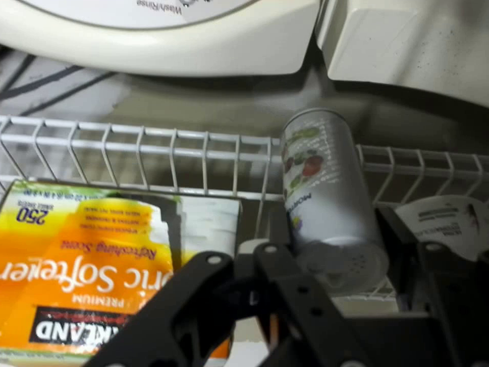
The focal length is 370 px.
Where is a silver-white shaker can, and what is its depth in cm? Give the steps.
Position in the image: (323, 173)
Opposite edges: (288, 214), (368, 191)
Size in pixels = √((368 - 288)² + (214 - 191)²) = 83 px
Real size ≈ 3.7 cm
Distance = focal length × real size / size in pixels = 370 × 3.7 / 83 = 16.5 cm
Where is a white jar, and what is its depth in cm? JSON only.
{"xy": [451, 224], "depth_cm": 29.6}
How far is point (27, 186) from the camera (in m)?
0.287
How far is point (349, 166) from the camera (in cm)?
17.2
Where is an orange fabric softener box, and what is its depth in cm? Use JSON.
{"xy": [79, 265], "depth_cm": 24.8}
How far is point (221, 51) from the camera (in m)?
0.414
